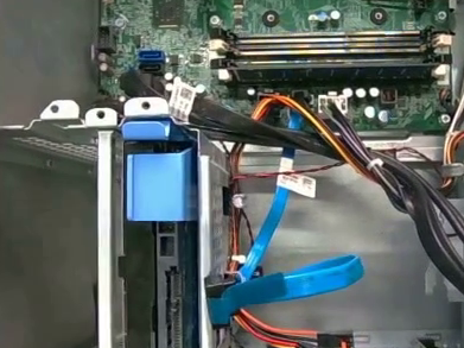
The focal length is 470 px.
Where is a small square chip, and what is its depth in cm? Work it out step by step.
Pixel: (166, 6)
Edge pixels: (152, 11), (184, 11)
Size in pixels = 184 - 152 = 32 px
Real size ≈ 2.2 cm
Distance = focal length · real size / size in pixels = 470 · 2.2 / 32 = 32.3 cm
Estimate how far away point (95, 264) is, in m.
0.319
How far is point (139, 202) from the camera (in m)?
0.181
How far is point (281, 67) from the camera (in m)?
0.294
